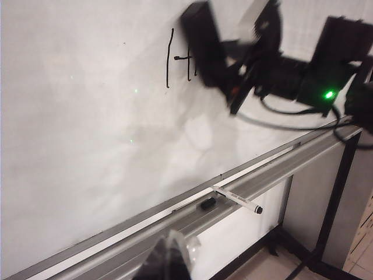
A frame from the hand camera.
Prompt: How far in front of the tool tip does the whiteboard @ column 87, row 117 sit along the approach axis, ignoring sideways offset?
a: 0.479 m
b: 0.069 m
c: 0.251 m
d: 0.132 m
Response: c

Prompt: Is the whiteboard @ column 87, row 117 left or right of the robot hand?
a: right
b: left
Response: b

